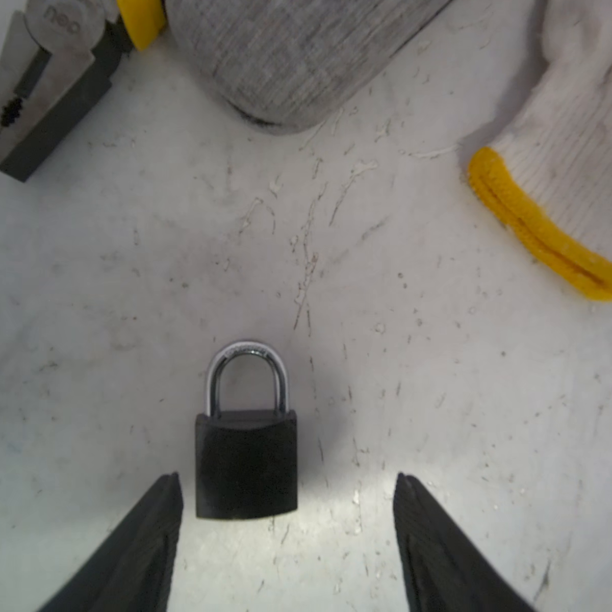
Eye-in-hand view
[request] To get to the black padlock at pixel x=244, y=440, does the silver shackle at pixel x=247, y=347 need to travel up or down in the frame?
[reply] down
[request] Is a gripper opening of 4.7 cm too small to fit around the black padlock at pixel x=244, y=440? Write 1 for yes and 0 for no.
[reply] 0
